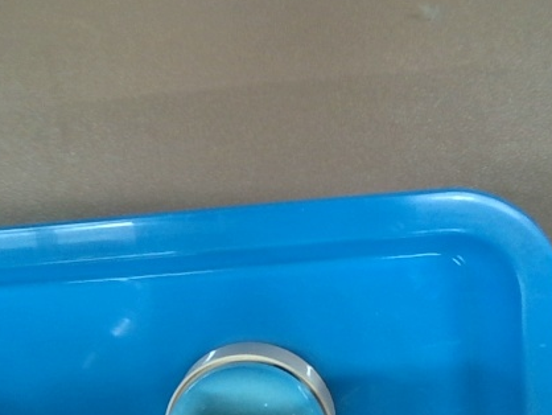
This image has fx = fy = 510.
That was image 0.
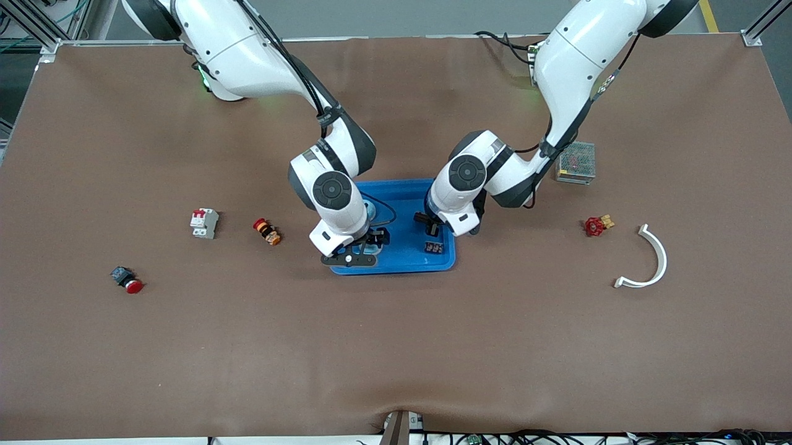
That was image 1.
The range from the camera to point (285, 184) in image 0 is 19 cm.
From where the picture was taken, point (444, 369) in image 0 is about 19 cm away.
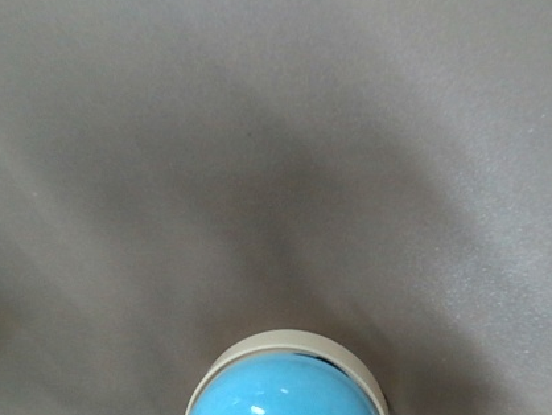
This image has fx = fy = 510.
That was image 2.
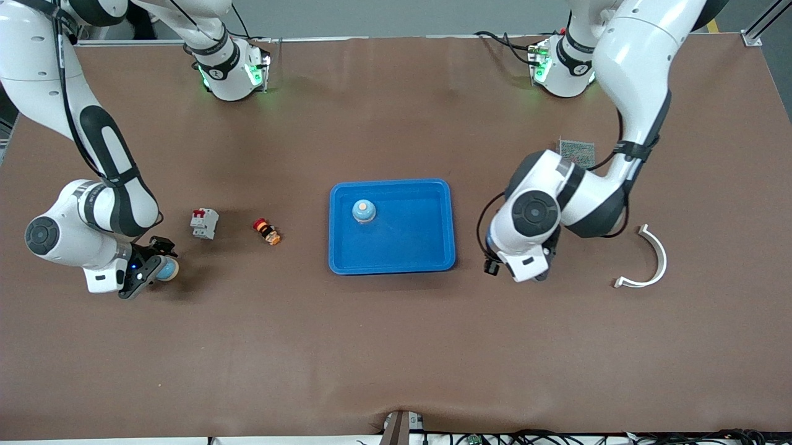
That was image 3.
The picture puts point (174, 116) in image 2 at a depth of 16 cm.
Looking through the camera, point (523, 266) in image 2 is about 14 cm away.
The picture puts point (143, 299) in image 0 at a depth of 20 cm.
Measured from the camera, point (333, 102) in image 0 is 19 cm away.
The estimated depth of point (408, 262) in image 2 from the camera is 15 cm.
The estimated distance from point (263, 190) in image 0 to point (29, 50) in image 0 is 10 cm.
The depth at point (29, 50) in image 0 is 20 cm.
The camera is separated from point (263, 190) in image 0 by 19 cm.
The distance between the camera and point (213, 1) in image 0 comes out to 19 cm.
